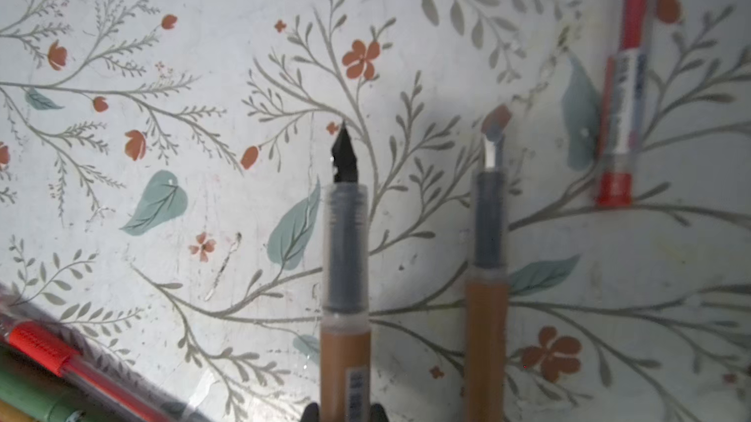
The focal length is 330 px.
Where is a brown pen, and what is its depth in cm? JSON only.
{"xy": [488, 288], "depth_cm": 9.5}
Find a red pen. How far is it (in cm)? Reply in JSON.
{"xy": [623, 98], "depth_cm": 8.7}
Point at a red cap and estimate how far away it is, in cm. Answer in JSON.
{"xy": [617, 181], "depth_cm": 8.9}
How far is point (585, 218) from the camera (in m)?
0.10
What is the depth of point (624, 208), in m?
0.10
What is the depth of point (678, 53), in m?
0.09
